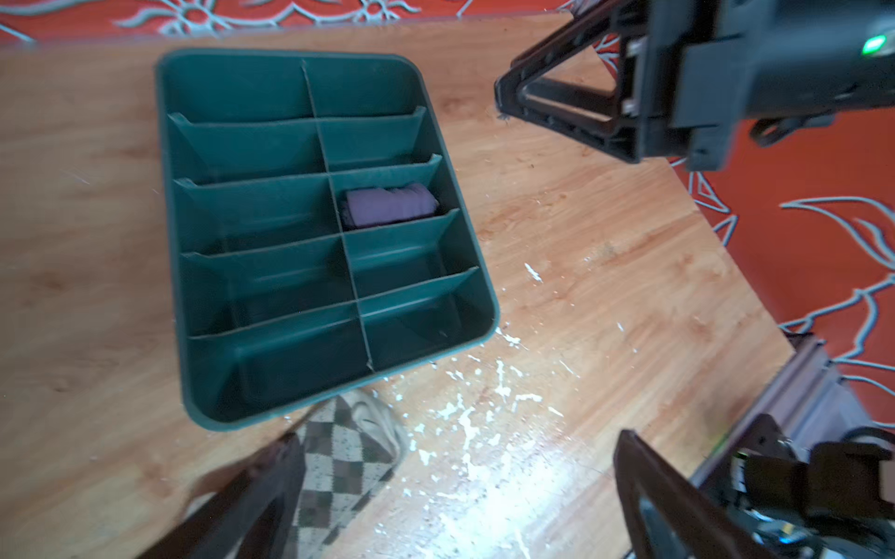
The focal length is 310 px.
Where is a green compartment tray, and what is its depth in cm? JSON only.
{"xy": [333, 280], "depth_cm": 33.3}
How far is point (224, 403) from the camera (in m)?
0.236
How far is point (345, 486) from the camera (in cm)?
27.2
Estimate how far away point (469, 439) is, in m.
0.321
